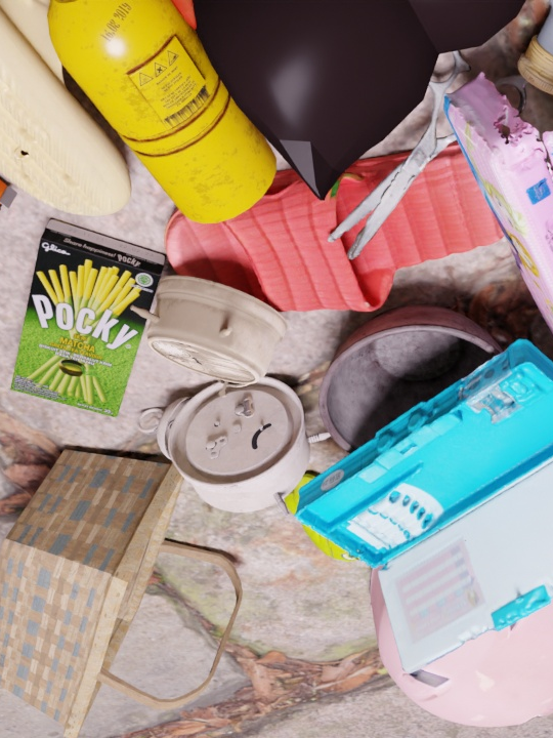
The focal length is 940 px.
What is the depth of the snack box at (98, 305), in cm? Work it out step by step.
Edge pixels: (109, 235), (56, 401)
Real span: about 12.7 cm
Apparent span = sqrt((109 - 56)^2 + (401 - 235)^2) = 174 px
Depth = focal length * real span / apparent span = 940 * 12.7 / 174 = 68.6 cm
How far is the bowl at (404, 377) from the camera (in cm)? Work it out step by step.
Edge pixels: (324, 425), (477, 323)
Real span: about 13.7 cm
Apparent span = sqrt((477 - 324)^2 + (425 - 323)^2) = 184 px
Depth = focal length * real span / apparent span = 940 * 13.7 / 184 = 70.0 cm
